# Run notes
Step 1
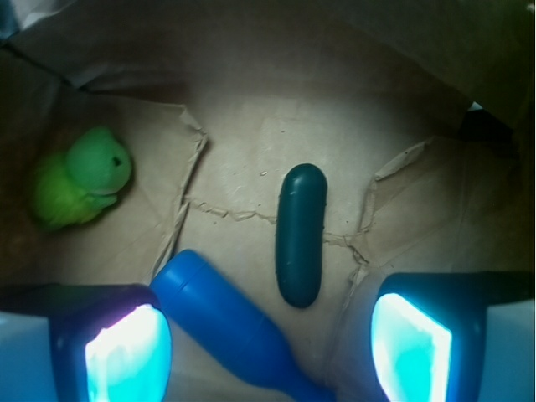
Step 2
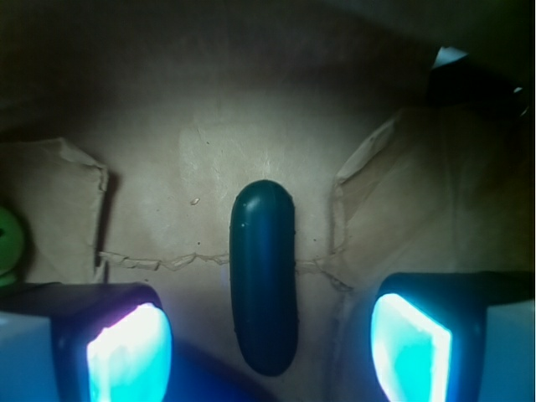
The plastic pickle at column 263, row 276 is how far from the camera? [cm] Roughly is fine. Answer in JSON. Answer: {"result_cm": 10}
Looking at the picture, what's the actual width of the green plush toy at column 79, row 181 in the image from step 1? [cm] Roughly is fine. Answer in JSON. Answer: {"result_cm": 4}
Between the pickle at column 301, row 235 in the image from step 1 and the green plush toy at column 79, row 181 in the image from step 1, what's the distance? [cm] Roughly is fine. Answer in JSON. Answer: {"result_cm": 12}
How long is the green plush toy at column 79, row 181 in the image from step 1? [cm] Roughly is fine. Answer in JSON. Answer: {"result_cm": 6}
